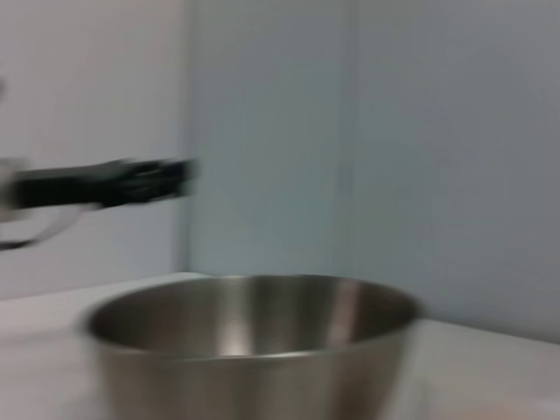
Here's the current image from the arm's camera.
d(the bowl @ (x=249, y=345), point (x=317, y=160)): 407 millimeters
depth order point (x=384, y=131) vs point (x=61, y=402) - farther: point (x=384, y=131)
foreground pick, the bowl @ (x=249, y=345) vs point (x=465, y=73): the bowl @ (x=249, y=345)
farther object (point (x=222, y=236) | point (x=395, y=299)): point (x=222, y=236)
